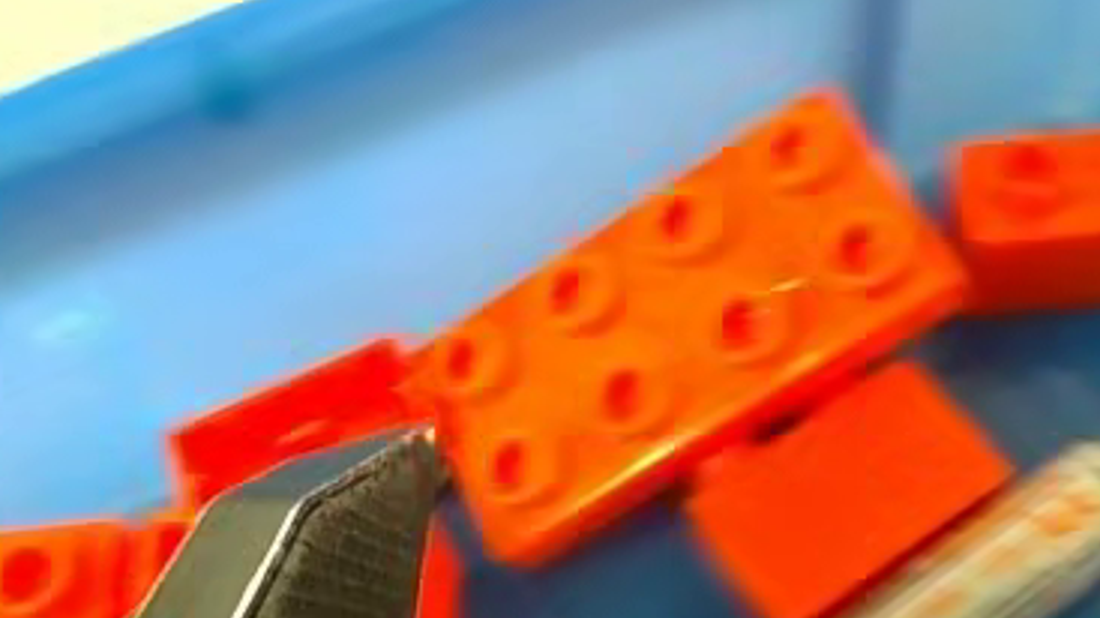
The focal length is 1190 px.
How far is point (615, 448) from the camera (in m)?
0.136
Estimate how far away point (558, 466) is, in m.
0.136
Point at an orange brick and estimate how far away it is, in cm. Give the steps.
Pixel: (852, 499)
Endpoints: (719, 575), (953, 402)
Size in the image = sqrt((953 - 719)^2 + (575 - 402)^2) = 291 px
Physical size ≈ 3.6 cm
Depth = focal length * physical size / size in the image = 1190 * 3.6 / 291 = 14.7 cm
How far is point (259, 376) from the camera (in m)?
0.155
